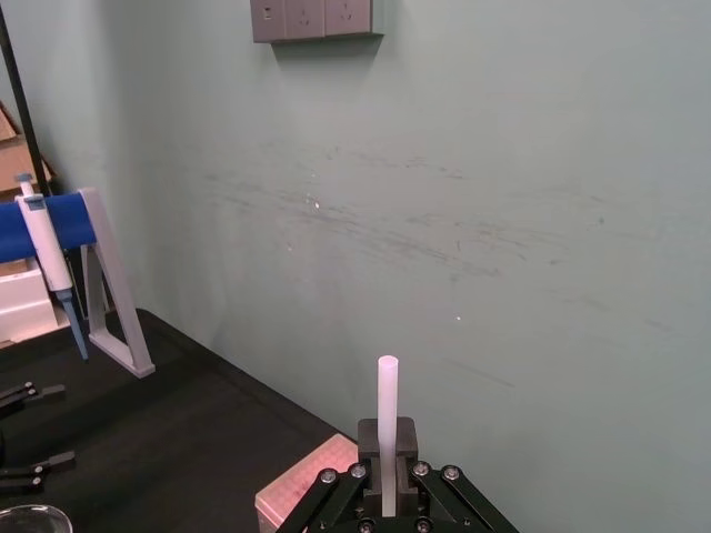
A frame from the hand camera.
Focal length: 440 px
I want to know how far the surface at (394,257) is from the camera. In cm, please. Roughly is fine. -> 78 cm.
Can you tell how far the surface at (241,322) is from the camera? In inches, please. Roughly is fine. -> 46 in.
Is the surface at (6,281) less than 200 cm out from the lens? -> Yes.
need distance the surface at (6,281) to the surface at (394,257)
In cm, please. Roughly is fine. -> 147 cm.
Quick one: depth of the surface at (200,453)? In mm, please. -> 529 mm.
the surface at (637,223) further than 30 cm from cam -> Yes.
